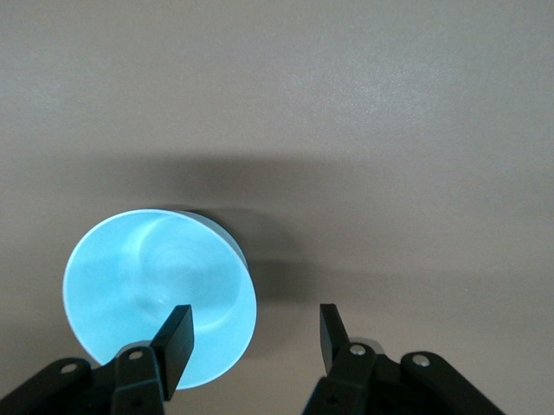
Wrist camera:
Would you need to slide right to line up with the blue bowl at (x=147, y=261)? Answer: nope
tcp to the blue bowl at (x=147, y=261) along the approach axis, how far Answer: about 3 inches
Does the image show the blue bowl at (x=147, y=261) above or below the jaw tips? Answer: above
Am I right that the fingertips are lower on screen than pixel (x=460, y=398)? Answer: nope
